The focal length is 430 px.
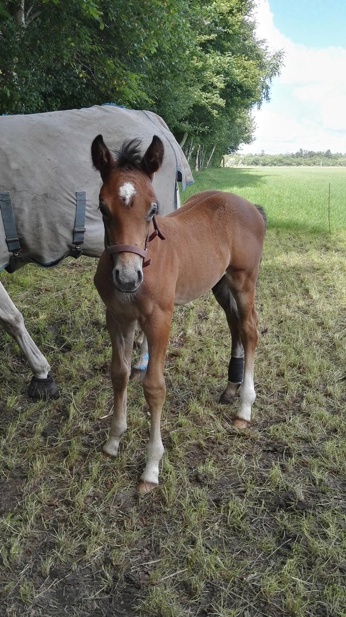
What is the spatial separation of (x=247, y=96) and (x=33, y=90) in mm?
22805

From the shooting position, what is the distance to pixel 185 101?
2163 cm

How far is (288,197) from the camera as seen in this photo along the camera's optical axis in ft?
44.2

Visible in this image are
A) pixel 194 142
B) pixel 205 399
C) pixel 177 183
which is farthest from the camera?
pixel 194 142

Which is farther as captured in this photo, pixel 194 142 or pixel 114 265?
pixel 194 142

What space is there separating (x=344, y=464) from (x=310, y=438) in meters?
0.32

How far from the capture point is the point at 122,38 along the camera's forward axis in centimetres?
949

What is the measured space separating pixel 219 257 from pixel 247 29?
34791mm

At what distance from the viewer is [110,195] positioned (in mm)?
2029

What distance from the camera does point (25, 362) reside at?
396 centimetres

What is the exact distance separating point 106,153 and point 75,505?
1915 mm

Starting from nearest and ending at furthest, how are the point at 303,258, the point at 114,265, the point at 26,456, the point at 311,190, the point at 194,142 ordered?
1. the point at 114,265
2. the point at 26,456
3. the point at 303,258
4. the point at 311,190
5. the point at 194,142

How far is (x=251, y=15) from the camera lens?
33550 millimetres

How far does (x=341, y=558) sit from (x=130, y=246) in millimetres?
1857

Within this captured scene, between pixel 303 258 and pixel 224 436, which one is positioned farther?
pixel 303 258

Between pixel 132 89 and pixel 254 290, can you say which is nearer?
pixel 254 290

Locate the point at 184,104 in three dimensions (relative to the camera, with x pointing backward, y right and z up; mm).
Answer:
(-21514, 552, 10086)

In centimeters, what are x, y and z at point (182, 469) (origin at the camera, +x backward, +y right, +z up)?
(-273, 6, -102)

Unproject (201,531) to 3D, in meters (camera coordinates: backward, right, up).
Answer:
(-2.27, 0.15, -1.19)

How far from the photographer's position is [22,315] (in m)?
4.64

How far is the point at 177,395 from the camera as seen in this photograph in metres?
3.56

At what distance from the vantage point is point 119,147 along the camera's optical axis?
11.9ft

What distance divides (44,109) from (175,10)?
422cm
